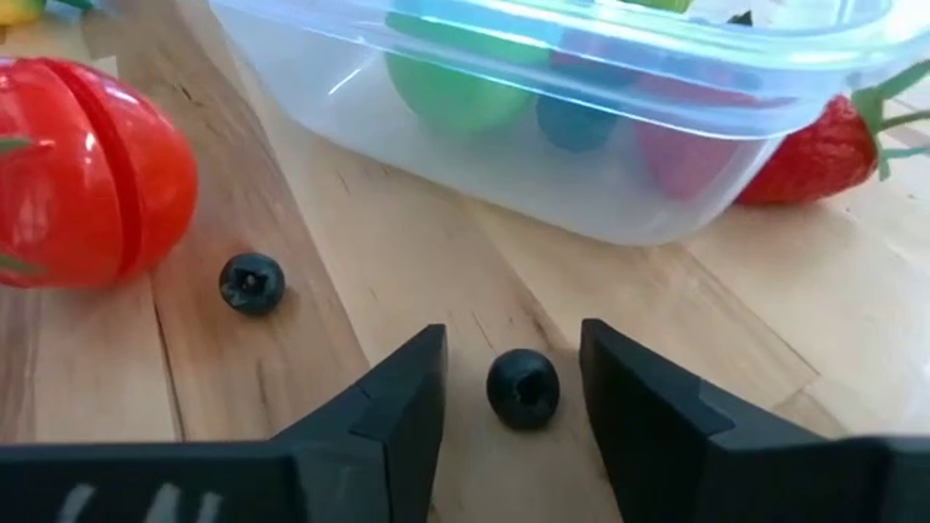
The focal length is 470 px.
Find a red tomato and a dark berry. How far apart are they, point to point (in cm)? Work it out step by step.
Red tomato: at (98, 186), depth ~ 10.1 cm
Dark berry: at (520, 384), depth ~ 9.8 cm
Offset in the image plane ~ 10.1 cm
Depth offset = 10.1 - 9.8 = 0.3 cm
Total distance = sqrt(offset in the image plane**2 + depth offset**2) = sqrt(10.1**2 + 0.3**2) = 10.1 cm
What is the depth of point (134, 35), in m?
0.202
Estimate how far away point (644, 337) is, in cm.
11.0
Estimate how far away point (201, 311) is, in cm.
11.8
